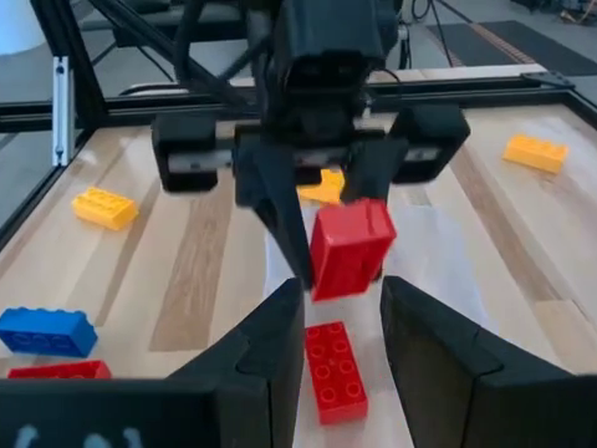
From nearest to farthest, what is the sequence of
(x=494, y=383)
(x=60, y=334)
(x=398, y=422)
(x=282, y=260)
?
(x=494, y=383), (x=398, y=422), (x=60, y=334), (x=282, y=260)

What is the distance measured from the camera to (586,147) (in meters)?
0.514

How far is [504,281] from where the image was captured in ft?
1.142

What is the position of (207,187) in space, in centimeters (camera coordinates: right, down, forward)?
(-5.7, -2.3, 25.5)

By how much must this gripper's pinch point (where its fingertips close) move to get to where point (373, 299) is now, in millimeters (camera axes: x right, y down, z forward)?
(51, 46, 233)

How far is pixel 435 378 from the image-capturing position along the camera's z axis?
0.229 ft

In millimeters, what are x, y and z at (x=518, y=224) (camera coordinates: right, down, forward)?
(224, 1, 405)

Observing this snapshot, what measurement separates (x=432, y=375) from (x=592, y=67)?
4049 millimetres

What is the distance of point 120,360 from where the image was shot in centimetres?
31.0

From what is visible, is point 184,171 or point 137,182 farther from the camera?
point 137,182

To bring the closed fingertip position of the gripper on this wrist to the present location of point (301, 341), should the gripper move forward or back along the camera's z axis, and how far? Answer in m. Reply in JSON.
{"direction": "back", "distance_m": 0.021}

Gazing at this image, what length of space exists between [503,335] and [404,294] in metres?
0.263

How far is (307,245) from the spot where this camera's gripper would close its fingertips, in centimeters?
10.2

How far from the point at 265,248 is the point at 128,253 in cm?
13.7

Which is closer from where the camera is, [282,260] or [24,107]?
[282,260]

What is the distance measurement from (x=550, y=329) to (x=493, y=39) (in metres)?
4.279

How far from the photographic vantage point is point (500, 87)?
65.4 cm

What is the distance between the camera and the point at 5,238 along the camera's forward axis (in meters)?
0.429

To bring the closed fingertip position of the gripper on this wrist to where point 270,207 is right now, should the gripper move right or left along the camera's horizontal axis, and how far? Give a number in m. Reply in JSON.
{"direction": "left", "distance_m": 0.028}

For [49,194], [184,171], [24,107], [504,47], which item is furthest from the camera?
[504,47]

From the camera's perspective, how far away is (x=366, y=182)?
0.756 feet

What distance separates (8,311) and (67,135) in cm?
31.9

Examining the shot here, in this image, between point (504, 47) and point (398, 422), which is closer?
point (398, 422)

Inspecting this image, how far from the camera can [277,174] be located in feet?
0.715

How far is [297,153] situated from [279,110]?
0.090 ft

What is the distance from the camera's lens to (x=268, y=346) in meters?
0.067

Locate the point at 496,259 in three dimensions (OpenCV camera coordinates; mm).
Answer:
(184, 33, 369)
